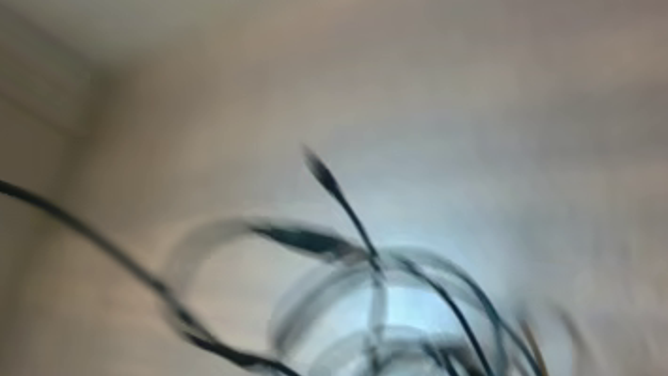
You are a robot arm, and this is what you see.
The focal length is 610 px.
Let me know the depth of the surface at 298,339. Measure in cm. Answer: 45.4 centimeters
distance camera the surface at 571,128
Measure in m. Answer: 0.384 meters
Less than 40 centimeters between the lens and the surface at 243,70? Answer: no
